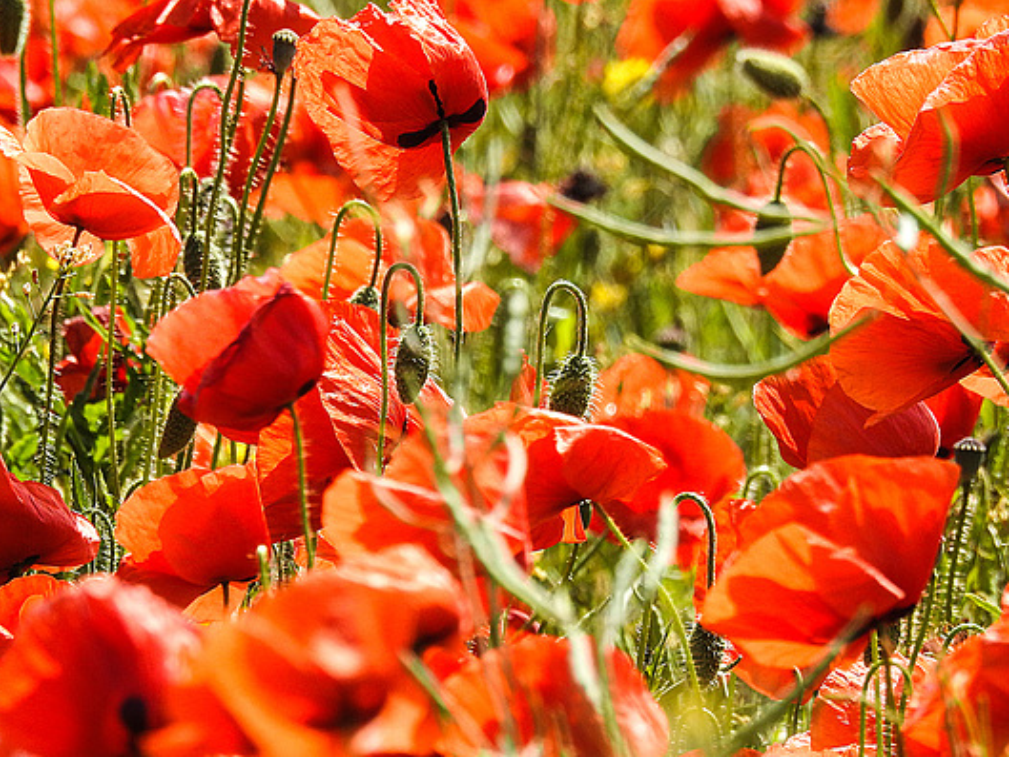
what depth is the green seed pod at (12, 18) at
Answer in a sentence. The estimated depth of the green seed pod at (12, 18) from the camera is 30.1 inches.
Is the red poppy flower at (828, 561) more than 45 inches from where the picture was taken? No.
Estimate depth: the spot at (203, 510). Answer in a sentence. Along the camera's viewing axis, the spot at (203, 510) is 23.2 inches out.
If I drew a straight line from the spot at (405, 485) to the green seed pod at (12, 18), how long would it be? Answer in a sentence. In the real scene, the spot at (405, 485) and the green seed pod at (12, 18) are separated by 11.6 inches, point to point.
